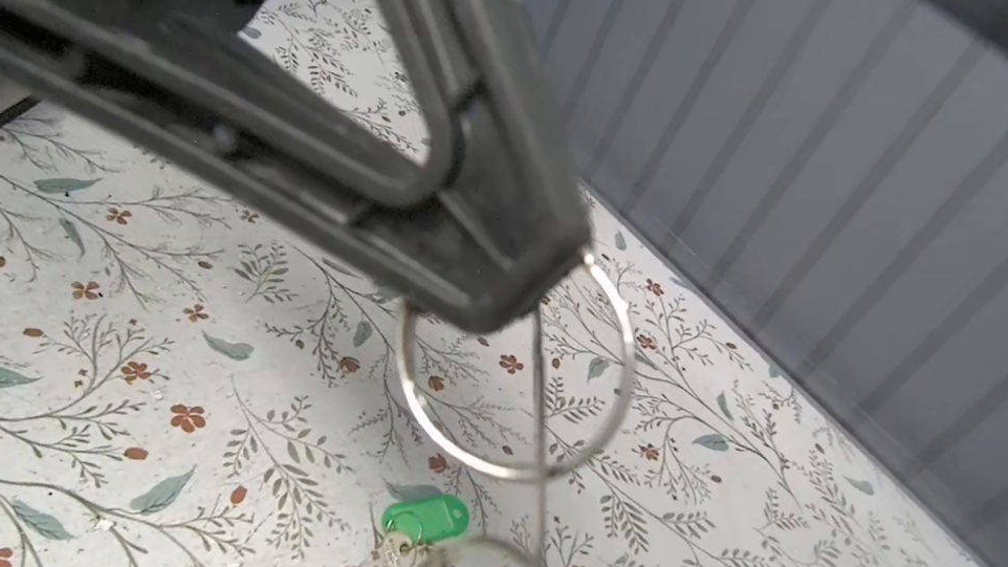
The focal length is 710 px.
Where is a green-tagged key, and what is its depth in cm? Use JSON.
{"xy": [431, 520], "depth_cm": 36.5}
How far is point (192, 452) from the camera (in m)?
0.340
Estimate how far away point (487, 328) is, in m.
0.068
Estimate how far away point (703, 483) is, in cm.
47.3
